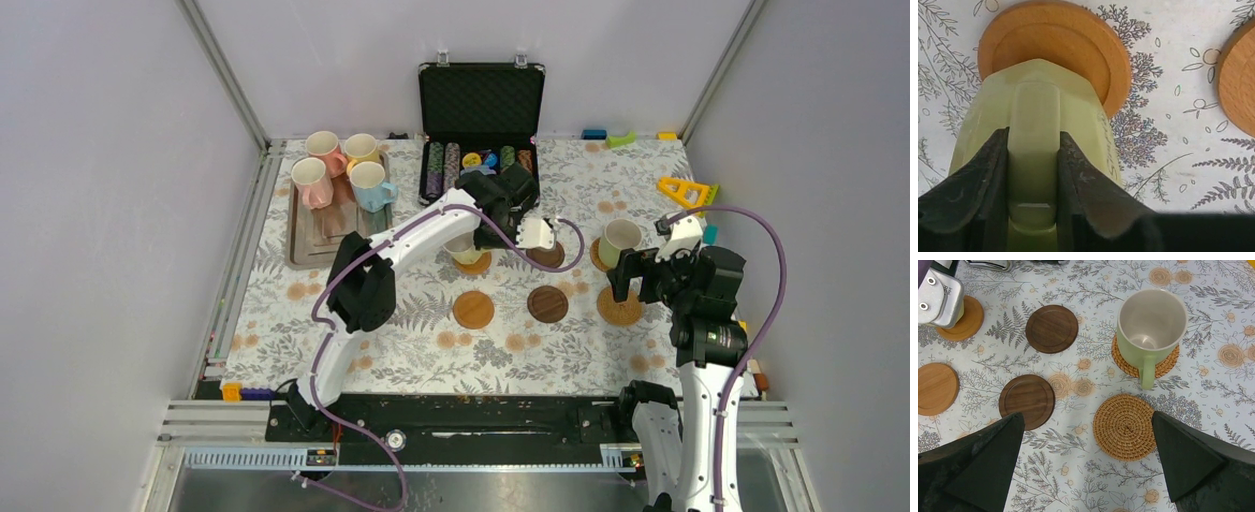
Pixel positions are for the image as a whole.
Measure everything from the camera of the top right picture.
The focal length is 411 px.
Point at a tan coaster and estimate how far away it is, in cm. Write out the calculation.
Location: (1055, 43)
Endpoints: (986, 27), (1131, 73)
Size in pixels = √((1131 - 986)² + (73 - 27)²) = 152 px
Physical size ≈ 8.5 cm
Depth = focal length × physical size / size in pixels = 411 × 8.5 / 152 = 23.0 cm
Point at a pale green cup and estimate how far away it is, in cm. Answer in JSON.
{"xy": [1038, 108], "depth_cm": 14.2}
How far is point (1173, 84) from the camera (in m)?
0.23
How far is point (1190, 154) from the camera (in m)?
0.25
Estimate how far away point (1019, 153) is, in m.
0.12
